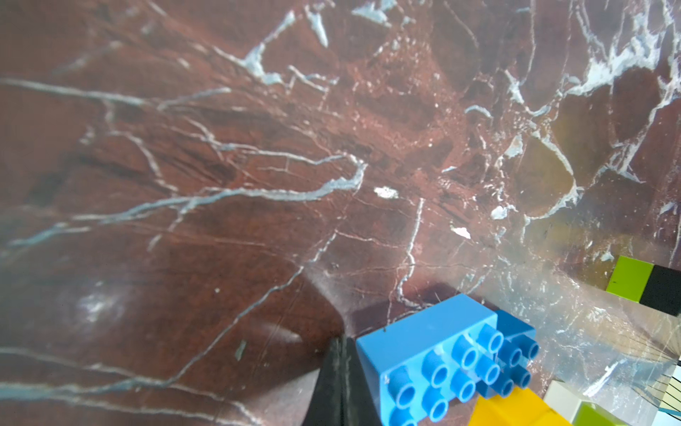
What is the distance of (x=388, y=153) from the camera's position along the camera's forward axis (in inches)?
3.56

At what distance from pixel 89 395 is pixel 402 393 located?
0.318 feet

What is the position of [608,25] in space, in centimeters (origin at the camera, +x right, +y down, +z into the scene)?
(15.2, -9.9, 13.4)

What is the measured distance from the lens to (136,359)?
68 mm

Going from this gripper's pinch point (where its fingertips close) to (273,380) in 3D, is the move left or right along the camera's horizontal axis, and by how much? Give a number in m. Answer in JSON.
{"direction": "left", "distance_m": 0.024}

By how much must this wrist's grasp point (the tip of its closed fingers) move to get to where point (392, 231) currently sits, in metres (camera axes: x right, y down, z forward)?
(0.022, -0.043, 0.003)

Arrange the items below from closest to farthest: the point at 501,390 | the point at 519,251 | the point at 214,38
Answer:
the point at 214,38 → the point at 501,390 → the point at 519,251

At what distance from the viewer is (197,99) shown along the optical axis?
6.3 centimetres

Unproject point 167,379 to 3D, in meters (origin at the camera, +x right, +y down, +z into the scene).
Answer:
(-0.053, 0.048, 0.073)

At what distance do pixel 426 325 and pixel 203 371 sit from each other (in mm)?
87

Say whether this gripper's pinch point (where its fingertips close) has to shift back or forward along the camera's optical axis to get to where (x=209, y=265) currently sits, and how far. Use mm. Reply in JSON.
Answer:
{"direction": "back", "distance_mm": 24}

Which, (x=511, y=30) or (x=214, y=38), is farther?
(x=511, y=30)

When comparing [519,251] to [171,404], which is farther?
[519,251]

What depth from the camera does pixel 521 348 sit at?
122 mm

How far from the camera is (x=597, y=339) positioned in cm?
22.4

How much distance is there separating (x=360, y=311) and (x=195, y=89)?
91 mm

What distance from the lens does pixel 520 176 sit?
127 mm

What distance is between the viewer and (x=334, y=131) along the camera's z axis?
0.080 m

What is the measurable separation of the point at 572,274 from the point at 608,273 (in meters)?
0.067

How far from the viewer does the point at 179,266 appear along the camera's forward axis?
6.9 cm

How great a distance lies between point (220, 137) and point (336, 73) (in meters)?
0.040

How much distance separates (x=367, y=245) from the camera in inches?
3.72

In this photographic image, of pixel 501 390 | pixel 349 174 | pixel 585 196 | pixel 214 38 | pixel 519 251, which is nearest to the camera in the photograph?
pixel 214 38

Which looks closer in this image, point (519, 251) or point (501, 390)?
point (501, 390)

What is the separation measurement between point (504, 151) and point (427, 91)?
5.6 centimetres

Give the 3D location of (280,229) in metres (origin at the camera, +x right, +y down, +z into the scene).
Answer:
(-0.019, 0.005, 0.079)

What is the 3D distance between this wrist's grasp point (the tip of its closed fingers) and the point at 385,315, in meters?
0.024
